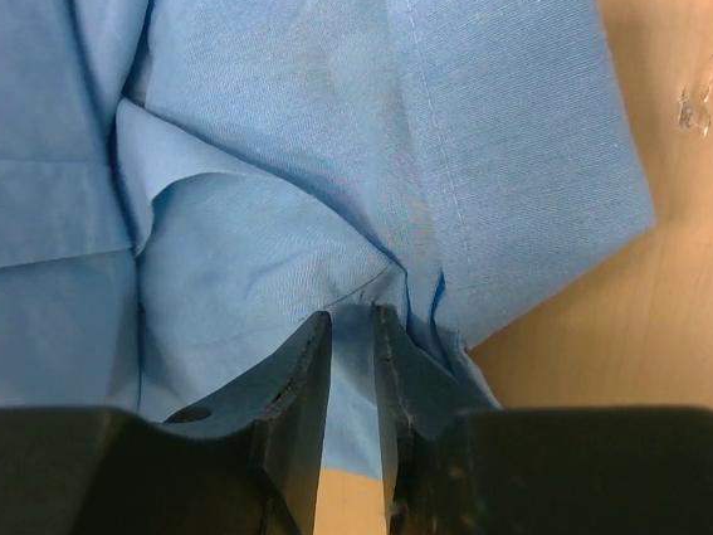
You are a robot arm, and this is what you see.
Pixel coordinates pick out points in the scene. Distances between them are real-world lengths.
range point column 120, row 364 to point column 679, row 168:
7in
depth to point column 304, row 76:
5in
viewer distance to point column 619, row 241:
4in
depth of point column 120, row 364:
7in
